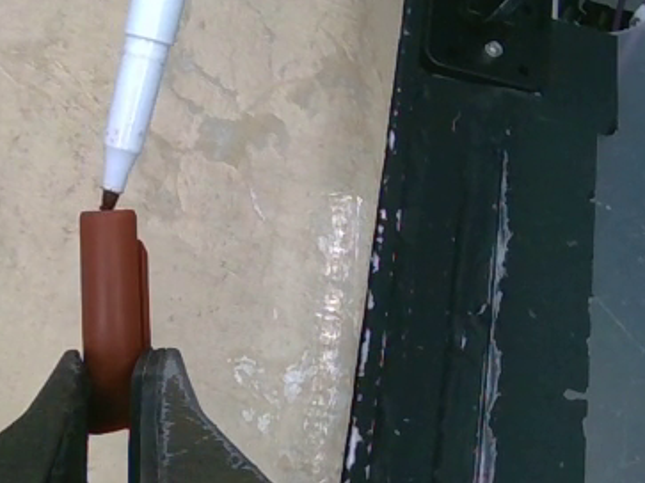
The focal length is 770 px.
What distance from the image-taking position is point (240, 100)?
1.300 feet

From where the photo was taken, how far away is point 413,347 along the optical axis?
38.0cm

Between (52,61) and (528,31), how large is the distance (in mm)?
261

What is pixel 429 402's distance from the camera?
14.67 inches

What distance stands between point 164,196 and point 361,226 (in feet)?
0.33

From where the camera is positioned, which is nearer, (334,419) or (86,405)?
(86,405)

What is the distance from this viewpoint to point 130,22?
135mm

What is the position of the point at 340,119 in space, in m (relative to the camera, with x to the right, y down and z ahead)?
(0.007, -0.064, 0.410)

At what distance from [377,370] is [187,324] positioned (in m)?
0.09

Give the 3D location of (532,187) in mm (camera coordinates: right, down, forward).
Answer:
(105, -28, 424)

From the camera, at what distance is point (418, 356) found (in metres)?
0.38

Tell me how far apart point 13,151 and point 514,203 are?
0.837 feet

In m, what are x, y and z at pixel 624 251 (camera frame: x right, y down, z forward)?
(0.151, 0.005, 0.428)

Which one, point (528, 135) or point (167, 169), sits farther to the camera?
point (528, 135)

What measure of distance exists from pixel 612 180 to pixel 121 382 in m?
0.36

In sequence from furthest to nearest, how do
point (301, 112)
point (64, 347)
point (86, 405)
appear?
point (301, 112)
point (64, 347)
point (86, 405)

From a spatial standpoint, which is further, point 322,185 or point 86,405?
point 322,185

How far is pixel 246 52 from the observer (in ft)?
1.33

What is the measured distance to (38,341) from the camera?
1.073 ft

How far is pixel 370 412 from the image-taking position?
36.4cm

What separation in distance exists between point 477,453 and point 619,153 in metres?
0.18

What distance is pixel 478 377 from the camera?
0.38 metres

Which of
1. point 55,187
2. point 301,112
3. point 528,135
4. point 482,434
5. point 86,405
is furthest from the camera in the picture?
point 528,135
